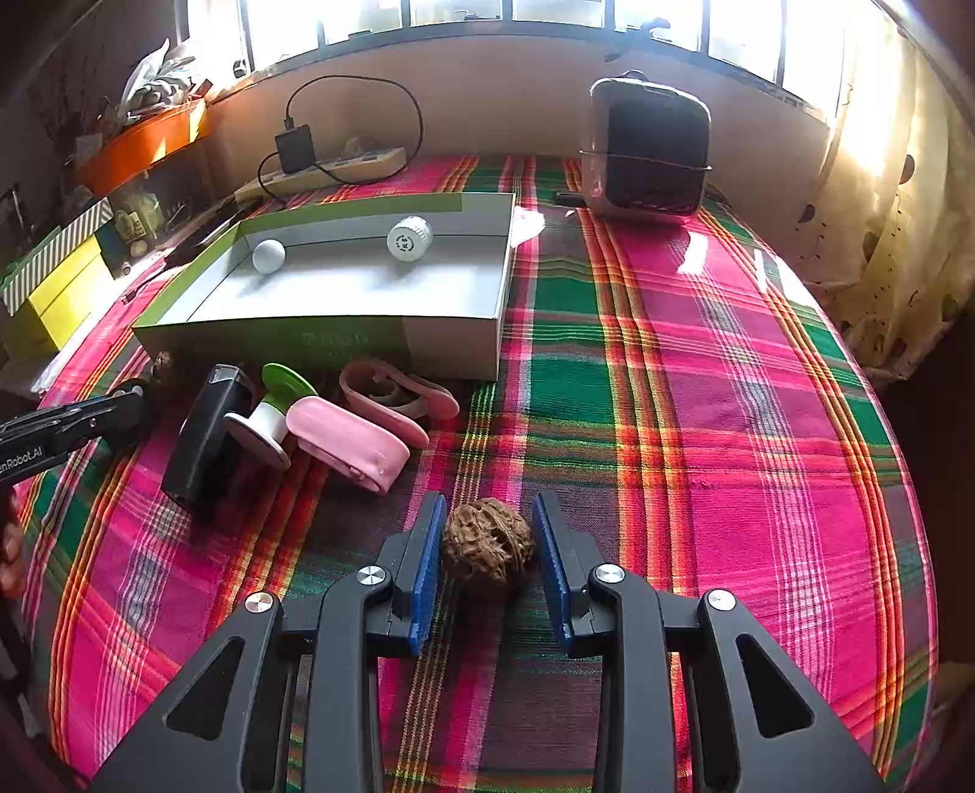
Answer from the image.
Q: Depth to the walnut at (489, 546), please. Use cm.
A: 10.0 cm
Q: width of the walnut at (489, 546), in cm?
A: 2.7 cm
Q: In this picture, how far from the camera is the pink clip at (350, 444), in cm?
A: 12.2 cm
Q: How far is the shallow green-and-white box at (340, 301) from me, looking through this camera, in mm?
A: 211 mm
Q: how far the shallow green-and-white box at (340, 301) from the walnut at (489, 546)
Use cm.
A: 17.6 cm
